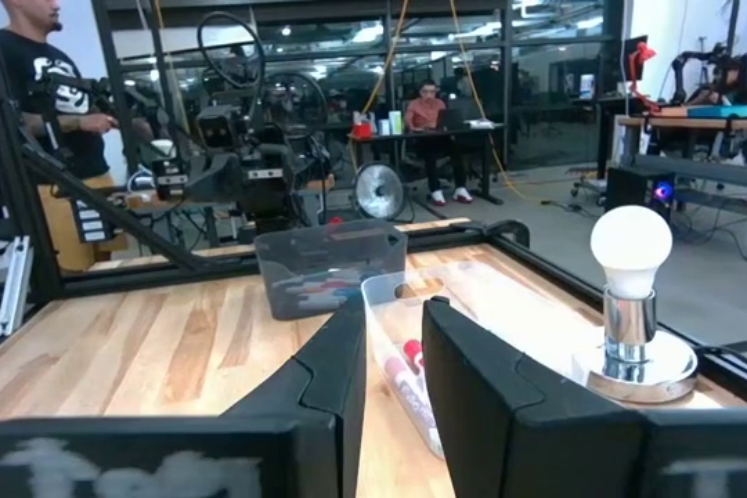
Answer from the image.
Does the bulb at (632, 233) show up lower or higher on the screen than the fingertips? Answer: Higher.
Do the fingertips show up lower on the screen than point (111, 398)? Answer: No.
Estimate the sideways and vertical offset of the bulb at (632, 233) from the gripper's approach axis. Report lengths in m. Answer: Right by 0.207 m; down by 0.060 m.
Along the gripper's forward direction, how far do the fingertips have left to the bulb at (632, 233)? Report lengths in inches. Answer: 9.5 in.
